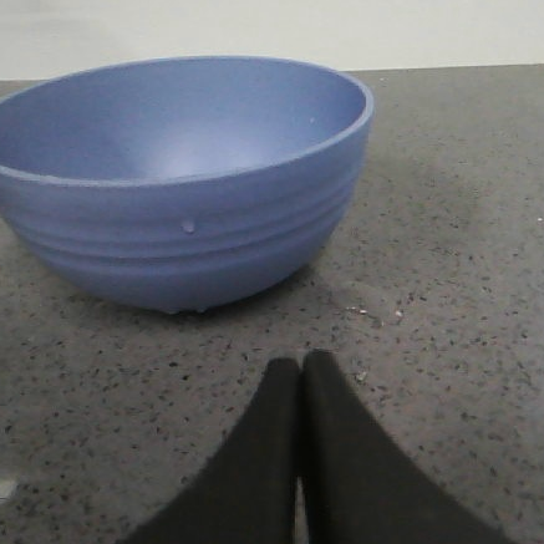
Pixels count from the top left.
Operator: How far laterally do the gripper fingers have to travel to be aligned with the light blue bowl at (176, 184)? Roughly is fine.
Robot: 4 centimetres to the left
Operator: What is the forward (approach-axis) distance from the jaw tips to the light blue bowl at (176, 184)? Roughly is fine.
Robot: 7 centimetres
